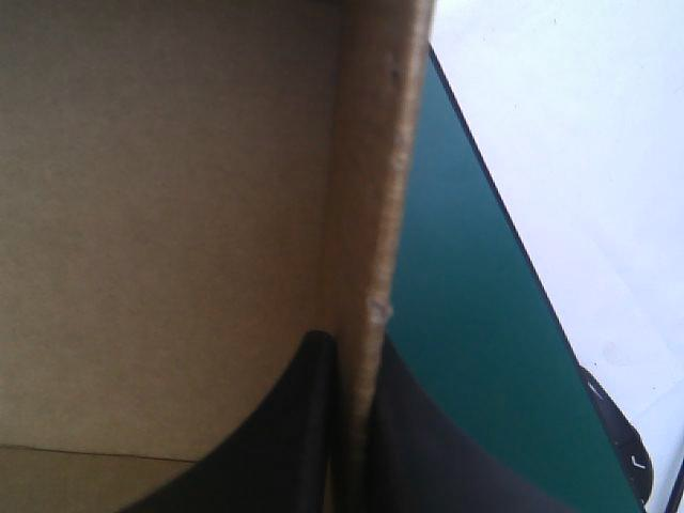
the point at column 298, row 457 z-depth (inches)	2.8
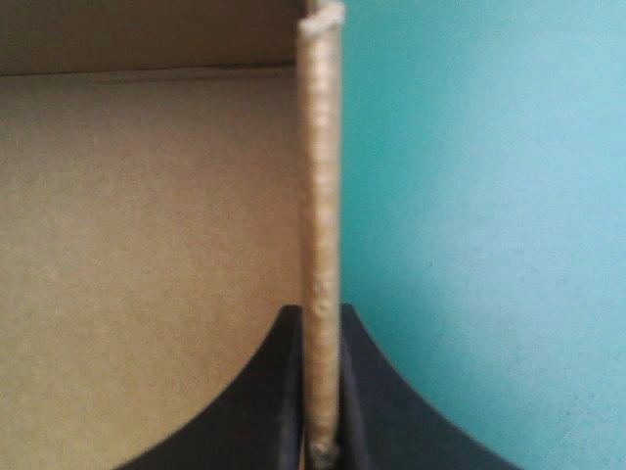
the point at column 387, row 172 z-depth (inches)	14.0
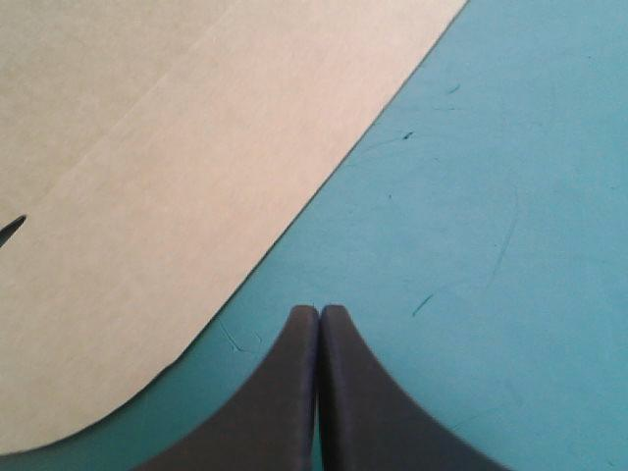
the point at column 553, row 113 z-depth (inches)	8.9
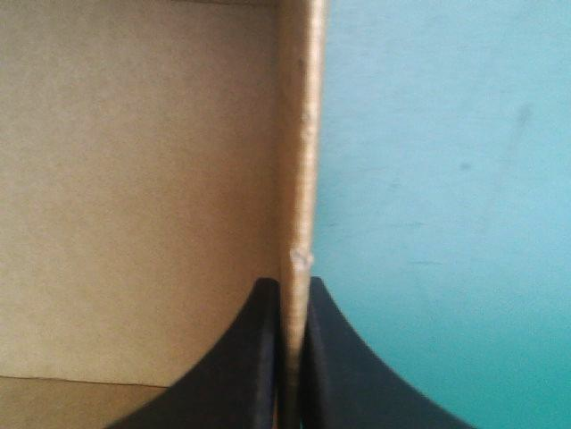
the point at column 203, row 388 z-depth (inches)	2.7
